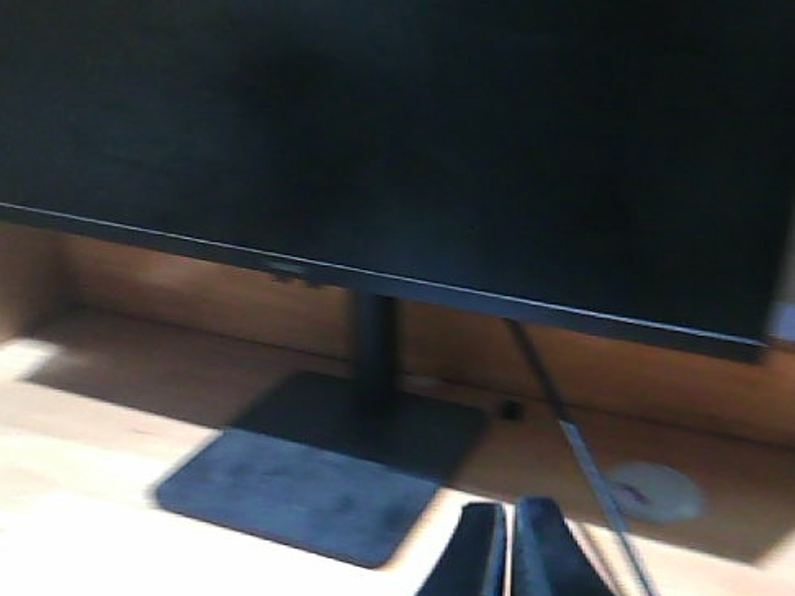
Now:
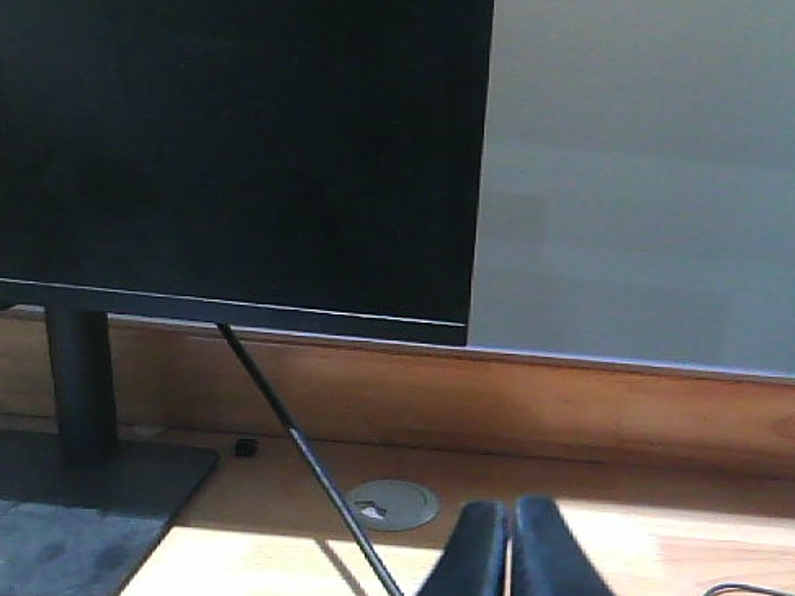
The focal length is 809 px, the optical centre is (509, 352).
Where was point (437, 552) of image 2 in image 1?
[699, 554]
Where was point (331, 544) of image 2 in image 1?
[590, 528]
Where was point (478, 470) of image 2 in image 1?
[744, 461]
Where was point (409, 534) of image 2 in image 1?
[668, 528]
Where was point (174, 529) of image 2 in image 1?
[446, 492]
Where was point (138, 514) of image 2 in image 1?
[415, 473]
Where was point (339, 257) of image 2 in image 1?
[630, 262]
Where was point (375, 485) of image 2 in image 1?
[636, 467]
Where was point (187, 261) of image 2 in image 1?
[479, 256]
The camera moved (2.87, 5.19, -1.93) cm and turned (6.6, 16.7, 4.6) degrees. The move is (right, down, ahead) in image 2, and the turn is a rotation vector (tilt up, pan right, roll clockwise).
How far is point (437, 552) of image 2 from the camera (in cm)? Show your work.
Same point in image 1: (699, 554)
Lens distortion: small
Corrected for the turn = (699, 554) rotated by (-6.6, -16.7, -4.6) degrees = (482, 643)
Shift in y = 643 - 552 = 91 px
Pixels from centre = 643 - 352 = 291 px
Depth = (focal length * move down - pixels from centre * move ahead) / shift = (809 * 5.19 - 291 * (-1.93)) / 91 = (4198.71 - (-561.63)) / 91 = 4760.34 / 91 = 52.3 cm
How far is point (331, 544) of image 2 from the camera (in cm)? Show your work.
Same point in image 1: (590, 528)
Lens distortion: small
Corrected for the turn = (590, 528) rotated by (-6.6, -16.7, -4.6) degrees = (369, 634)
Shift in y = 634 - 544 = 90 px
Pixels from centre = 634 - 352 = 282 px
Depth = (focal length * move down - pixels from centre * move ahead) / shift = (809 * 5.19 - 282 * (-1.93)) / 90 = (4198.71 - (-544.26)) / 90 = 4742.97 / 90 = 52.7 cm
